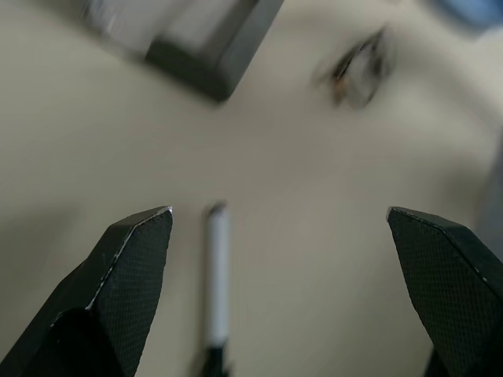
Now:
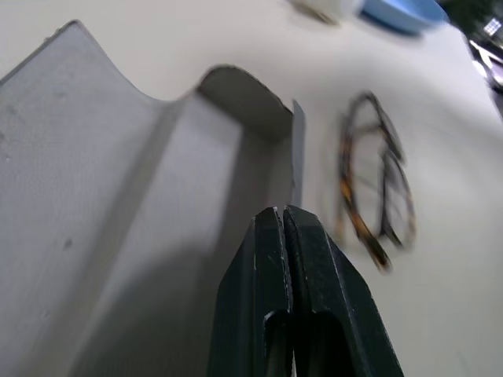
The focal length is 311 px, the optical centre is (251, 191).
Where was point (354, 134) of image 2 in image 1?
[355, 66]
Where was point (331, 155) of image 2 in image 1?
[332, 65]
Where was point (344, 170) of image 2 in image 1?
[336, 75]
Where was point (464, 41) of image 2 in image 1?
out of view
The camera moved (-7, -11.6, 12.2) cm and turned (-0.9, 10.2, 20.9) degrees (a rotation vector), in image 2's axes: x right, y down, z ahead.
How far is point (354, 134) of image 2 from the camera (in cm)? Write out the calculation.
Match in image 1: (355, 66)
Lens distortion: small
Without the rotation = (355, 66) rotated by (0.9, -10.2, -20.9) degrees = (248, 46)
Shift in x = 248 - 354 = -106 px
Pixels from centre = 248 - 251 = -3 px
Depth = (focal length × move right - pixels from centre × move ahead) / shift = (311 × (-7) - (-3) × 12.2) / (-106) = (-2177 - (-36.6)) / (-106) = -2140.4 / (-106) = 20.2 cm
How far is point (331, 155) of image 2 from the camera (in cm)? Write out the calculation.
Match in image 1: (332, 65)
Lens distortion: small
Without the rotation = (332, 65) rotated by (0.9, -10.2, -20.9) degrees = (226, 51)
Shift in x = 226 - 331 = -105 px
Pixels from centre = 226 - 251 = -25 px
Depth = (focal length × move right - pixels from centre × move ahead) / shift = (311 × (-7) - (-25) × 12.2) / (-105) = (-2177 - (-305)) / (-105) = -1872 / (-105) = 17.8 cm
